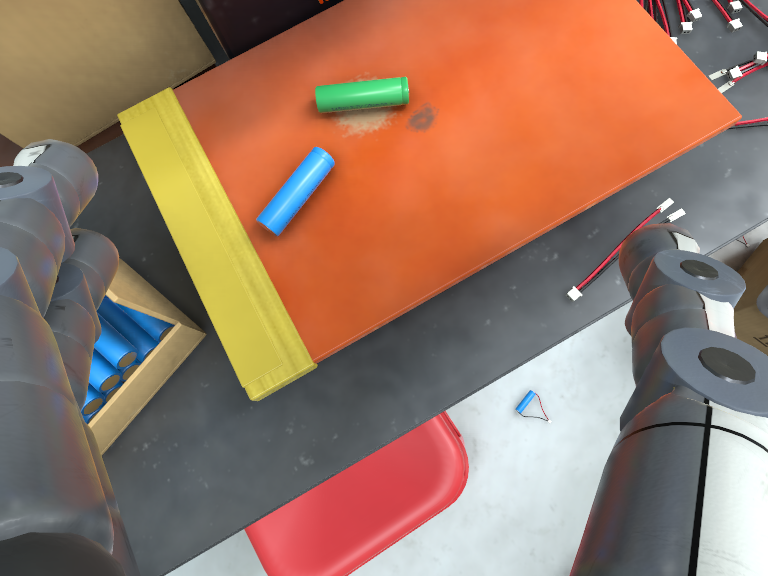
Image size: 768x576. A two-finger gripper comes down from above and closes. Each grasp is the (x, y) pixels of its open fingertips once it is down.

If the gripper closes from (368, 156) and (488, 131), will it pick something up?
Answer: No

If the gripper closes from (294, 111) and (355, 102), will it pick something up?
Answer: No

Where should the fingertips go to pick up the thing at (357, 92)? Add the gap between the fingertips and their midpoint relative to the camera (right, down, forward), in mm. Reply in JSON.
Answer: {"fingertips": [[361, 76], [365, 128]], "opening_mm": 33, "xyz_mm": [-11, -102, 268]}

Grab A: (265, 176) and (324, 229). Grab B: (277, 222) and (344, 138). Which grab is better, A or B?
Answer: A

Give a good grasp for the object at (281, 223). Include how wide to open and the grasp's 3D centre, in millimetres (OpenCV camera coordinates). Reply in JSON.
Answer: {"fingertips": [[273, 178], [325, 213]], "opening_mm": 36, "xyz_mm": [-45, -48, 257]}

